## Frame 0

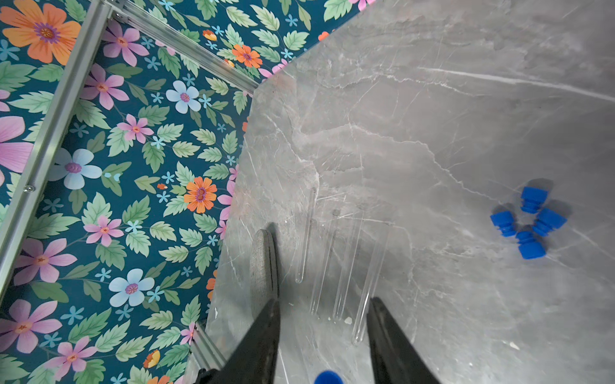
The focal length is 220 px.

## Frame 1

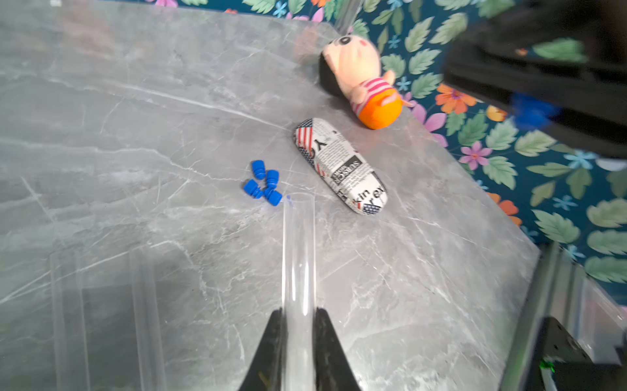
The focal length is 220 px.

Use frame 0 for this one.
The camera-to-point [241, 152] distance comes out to 69.7 cm.
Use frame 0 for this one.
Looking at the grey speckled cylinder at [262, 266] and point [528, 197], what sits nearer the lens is point [528, 197].
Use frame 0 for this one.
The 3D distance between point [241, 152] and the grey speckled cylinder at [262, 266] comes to 40.3 cm.
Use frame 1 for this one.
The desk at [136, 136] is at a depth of 24.6 cm.
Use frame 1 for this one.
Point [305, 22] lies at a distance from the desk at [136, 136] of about 50.4 cm.
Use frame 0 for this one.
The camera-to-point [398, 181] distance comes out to 29.1 cm.
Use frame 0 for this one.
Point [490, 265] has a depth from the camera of 20.6 cm.
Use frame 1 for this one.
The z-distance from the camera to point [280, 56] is 43.2 cm.
